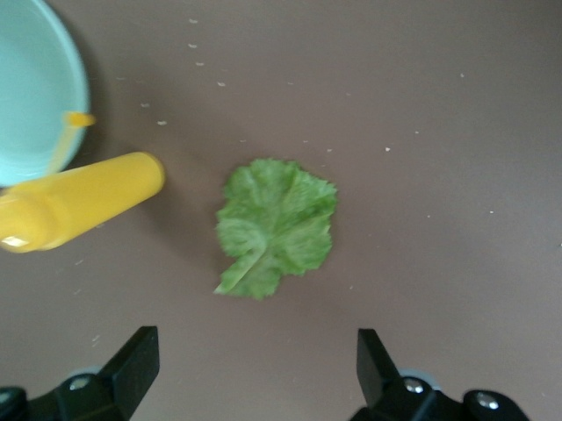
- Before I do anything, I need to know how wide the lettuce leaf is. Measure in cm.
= 10.8
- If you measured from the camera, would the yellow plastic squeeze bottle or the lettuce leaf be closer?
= yellow plastic squeeze bottle
